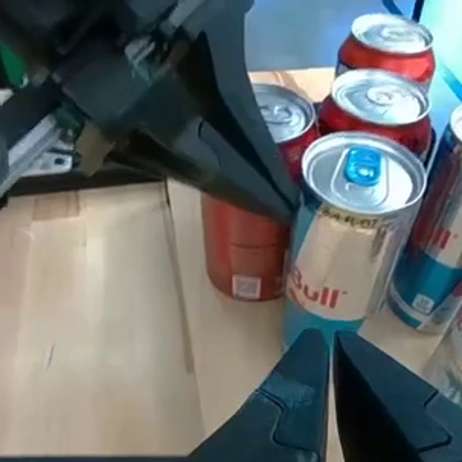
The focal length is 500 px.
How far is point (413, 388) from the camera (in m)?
0.08
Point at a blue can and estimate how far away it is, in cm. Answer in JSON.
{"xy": [362, 170], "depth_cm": 20.3}
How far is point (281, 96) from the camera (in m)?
0.26
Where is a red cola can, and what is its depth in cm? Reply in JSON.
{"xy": [246, 241], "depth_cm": 26.9}
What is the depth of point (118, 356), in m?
0.34
